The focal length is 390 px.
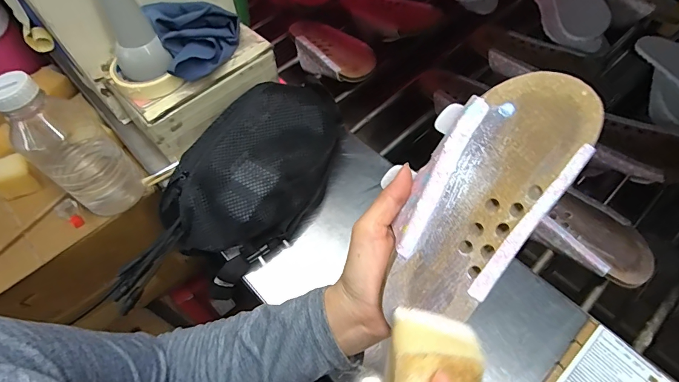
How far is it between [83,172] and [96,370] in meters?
0.35

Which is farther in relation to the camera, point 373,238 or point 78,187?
point 78,187

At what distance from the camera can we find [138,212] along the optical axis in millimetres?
621

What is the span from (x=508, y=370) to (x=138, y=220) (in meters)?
0.56

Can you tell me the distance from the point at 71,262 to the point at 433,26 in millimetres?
707

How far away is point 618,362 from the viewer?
0.38 meters

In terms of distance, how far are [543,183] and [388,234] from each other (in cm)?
10.9

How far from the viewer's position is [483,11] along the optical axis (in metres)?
0.75

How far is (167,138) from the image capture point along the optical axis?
0.49 m

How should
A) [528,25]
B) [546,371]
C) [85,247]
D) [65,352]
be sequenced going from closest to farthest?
[65,352], [546,371], [85,247], [528,25]

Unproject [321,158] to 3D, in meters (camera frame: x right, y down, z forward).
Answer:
(-0.022, -0.040, 0.473)

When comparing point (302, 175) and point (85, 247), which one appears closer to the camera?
point (302, 175)

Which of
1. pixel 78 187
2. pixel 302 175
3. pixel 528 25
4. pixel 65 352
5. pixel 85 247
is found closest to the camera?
pixel 65 352

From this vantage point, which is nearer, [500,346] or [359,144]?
[500,346]

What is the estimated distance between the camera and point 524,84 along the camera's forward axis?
25.8 cm

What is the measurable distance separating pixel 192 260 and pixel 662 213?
3.130 feet

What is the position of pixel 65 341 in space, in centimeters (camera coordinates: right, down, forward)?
(-16.7, 9.2, 23.9)

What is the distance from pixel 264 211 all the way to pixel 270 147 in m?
0.07

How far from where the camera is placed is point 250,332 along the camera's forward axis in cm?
30.9

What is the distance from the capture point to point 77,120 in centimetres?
54.7

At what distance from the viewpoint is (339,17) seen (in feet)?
2.39

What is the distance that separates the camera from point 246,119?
0.45 meters

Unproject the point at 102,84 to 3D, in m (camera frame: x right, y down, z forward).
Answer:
(-0.310, -0.140, 0.514)
